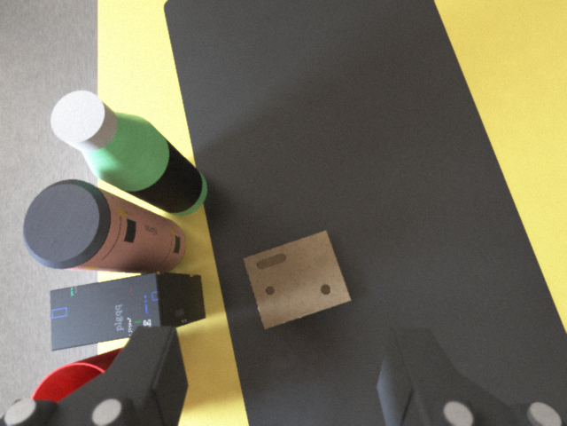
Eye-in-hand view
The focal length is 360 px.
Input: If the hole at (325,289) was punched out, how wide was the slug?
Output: 1 cm
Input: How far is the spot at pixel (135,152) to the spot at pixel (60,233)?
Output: 6 cm
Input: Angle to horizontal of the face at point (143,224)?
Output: 90 deg
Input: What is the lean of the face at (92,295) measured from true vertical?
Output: 90 deg
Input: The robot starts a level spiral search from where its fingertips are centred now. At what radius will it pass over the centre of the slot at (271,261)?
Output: 5 cm
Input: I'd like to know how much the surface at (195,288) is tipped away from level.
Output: 90 deg
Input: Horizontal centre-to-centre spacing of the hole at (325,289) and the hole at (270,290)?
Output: 5 cm
